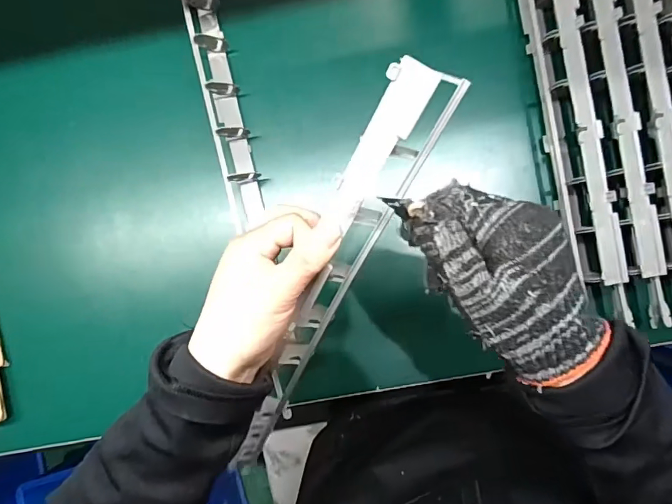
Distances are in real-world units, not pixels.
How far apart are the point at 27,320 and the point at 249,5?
1.392 feet

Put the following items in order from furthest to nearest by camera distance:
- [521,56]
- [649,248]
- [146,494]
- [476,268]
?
[521,56] → [649,248] → [146,494] → [476,268]

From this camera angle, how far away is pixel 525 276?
0.22 meters

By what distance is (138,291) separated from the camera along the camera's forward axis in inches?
19.08

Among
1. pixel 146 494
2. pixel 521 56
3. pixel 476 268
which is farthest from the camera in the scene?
pixel 521 56

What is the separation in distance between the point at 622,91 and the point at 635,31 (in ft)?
0.19

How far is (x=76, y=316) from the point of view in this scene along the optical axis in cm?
49.1

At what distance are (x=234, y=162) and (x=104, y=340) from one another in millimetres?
238

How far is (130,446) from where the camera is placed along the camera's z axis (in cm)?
27.1

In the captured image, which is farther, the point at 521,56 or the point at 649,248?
the point at 521,56

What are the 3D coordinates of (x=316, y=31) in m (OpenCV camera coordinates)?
(-0.022, -0.248, 0.508)

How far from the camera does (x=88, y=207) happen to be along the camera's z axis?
0.50m

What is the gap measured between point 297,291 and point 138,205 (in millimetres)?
311

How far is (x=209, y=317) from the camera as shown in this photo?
0.27 m

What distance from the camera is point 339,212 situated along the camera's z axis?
0.863 ft

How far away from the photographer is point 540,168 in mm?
461

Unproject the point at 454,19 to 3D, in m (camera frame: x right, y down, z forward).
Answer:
(0.128, -0.251, 0.485)

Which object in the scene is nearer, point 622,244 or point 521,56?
point 622,244

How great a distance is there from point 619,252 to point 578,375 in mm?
228

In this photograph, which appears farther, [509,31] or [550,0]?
[509,31]

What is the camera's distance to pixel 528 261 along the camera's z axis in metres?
0.22

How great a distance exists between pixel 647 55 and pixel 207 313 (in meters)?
0.44

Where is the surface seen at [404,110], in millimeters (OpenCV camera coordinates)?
(35, -73, 231)
